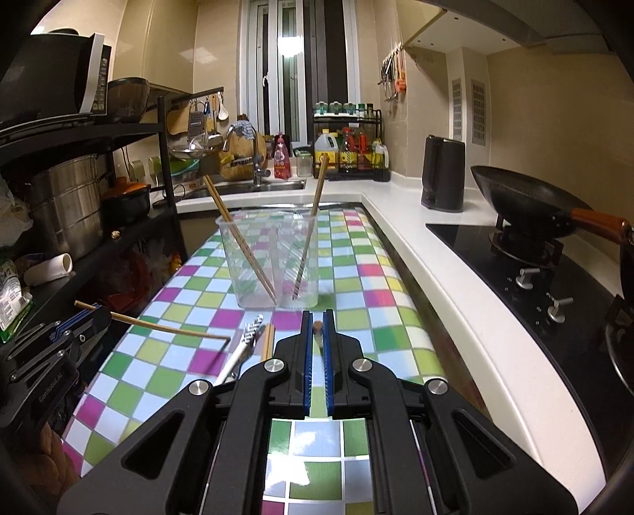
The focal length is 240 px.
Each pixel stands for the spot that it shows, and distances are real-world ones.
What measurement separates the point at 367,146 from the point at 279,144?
51.1 cm

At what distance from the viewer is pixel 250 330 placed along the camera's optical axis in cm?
32.9

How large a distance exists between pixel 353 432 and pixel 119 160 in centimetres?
135.8

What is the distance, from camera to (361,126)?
127.4cm

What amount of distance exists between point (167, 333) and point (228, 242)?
0.185 m

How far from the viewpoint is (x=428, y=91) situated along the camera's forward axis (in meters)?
0.815

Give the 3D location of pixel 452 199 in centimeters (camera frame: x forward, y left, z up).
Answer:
(69.5, -44.8, 19.7)

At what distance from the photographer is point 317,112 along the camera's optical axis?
117.2cm

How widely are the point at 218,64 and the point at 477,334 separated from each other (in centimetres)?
180.3

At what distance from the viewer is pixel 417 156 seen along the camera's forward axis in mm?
964

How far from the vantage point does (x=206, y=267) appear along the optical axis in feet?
1.724

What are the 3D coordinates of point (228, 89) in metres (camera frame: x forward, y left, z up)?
(1.190, 0.558, 1.075)

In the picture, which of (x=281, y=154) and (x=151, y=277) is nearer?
(x=151, y=277)

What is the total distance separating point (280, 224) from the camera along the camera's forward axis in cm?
33.7

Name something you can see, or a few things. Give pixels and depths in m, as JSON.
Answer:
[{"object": "white counter", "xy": [436, 254], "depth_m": 0.441}, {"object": "fork", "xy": [248, 341], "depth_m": 0.311}]

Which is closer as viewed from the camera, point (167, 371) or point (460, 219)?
point (167, 371)

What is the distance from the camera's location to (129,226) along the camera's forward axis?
2.339 feet

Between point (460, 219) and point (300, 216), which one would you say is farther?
point (460, 219)
